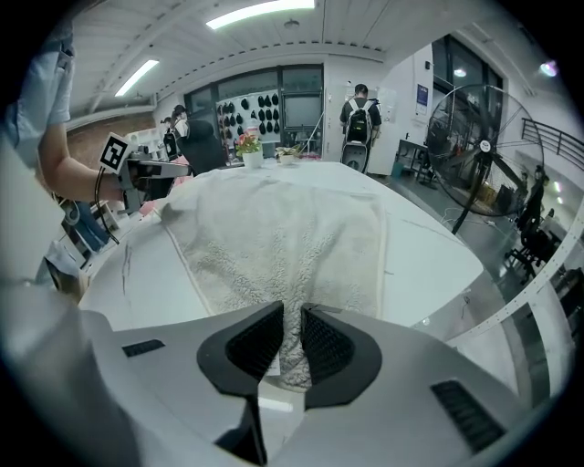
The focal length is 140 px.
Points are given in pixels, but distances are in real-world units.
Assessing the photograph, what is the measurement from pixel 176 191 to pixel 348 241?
51.8 cm

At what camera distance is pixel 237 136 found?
2875mm

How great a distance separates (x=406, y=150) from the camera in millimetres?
2145

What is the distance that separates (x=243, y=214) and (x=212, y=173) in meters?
0.431

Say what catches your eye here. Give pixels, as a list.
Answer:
- large fan (484, 154)

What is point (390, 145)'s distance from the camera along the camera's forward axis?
196.4 centimetres

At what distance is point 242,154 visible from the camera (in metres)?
0.513

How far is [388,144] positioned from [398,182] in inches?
29.29

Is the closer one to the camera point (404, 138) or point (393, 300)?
point (393, 300)

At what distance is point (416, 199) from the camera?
5.044ft

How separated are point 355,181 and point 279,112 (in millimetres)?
3381

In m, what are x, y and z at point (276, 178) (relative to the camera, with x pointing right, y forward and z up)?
(-0.049, 0.401, 0.179)

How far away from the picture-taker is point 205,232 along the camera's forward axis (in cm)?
19.7

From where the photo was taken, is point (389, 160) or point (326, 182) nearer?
point (326, 182)

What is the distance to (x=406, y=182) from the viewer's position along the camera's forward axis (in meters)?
2.007

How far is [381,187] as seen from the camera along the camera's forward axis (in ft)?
1.158

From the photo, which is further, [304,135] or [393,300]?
[304,135]

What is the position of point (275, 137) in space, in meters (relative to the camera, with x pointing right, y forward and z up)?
(-0.423, 2.841, 2.363)
